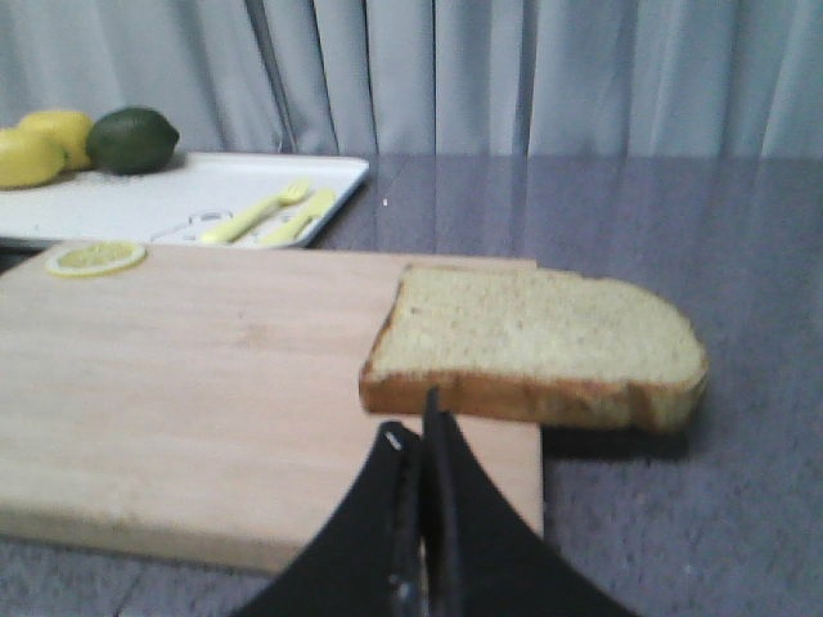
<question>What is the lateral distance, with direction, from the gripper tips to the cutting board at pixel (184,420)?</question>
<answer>left 9.5 cm</answer>
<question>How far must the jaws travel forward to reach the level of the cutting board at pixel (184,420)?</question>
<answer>12.7 cm</answer>
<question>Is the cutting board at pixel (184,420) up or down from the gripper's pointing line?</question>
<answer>down</answer>
